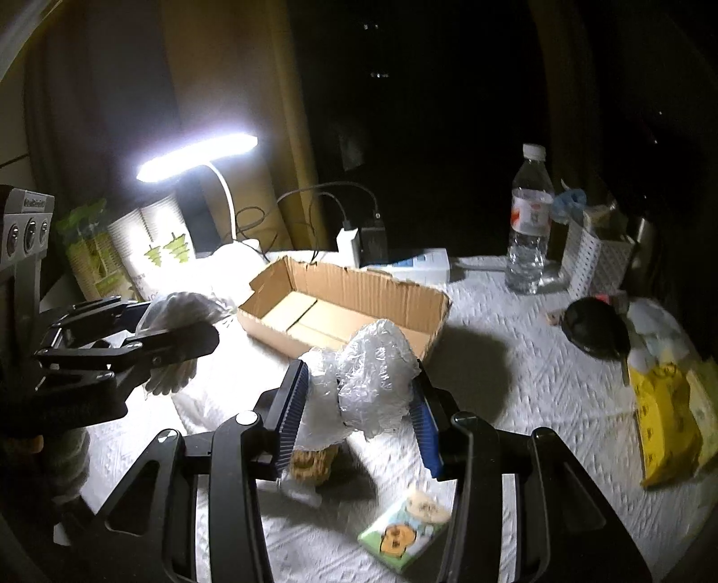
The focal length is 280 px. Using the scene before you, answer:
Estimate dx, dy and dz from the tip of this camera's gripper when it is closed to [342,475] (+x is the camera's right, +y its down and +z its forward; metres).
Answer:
(-0.012, 0.118, 0.068)

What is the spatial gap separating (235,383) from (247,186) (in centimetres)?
43.0

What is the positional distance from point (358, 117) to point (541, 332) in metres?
0.572

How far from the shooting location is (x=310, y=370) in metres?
0.119

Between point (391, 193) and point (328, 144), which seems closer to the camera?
point (328, 144)

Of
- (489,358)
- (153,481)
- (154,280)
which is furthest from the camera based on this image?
(154,280)

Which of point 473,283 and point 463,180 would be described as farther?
point 463,180

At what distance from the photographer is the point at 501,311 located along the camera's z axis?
355 millimetres

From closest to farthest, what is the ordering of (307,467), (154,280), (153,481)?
(153,481) < (307,467) < (154,280)

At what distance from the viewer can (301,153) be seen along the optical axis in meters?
0.539

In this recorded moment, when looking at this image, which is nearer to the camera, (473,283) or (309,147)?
(473,283)

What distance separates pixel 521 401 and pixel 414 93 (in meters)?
0.622

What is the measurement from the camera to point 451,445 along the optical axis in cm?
7.0

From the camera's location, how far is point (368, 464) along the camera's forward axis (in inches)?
8.70

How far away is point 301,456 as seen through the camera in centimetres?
18.2

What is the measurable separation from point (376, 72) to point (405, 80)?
0.224 feet

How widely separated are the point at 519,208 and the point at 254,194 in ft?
1.725

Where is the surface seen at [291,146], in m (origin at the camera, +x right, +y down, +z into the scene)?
(-0.136, -0.312, 0.522)

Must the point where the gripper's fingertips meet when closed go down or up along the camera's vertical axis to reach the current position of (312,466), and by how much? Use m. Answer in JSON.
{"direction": "down", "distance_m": 0.095}

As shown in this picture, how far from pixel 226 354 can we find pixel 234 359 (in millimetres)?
18

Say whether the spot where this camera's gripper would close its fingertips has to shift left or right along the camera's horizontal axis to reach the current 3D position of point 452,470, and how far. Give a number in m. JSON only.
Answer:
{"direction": "right", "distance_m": 0.026}

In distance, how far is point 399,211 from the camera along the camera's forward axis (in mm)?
666

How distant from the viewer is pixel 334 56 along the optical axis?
45.8 cm

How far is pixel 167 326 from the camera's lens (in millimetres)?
118

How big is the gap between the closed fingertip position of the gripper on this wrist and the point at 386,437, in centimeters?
15.5

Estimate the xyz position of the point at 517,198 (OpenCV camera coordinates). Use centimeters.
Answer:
(21.6, -12.5, 30.8)

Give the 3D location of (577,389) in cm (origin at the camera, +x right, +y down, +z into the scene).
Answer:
(25.6, 11.1, 22.7)
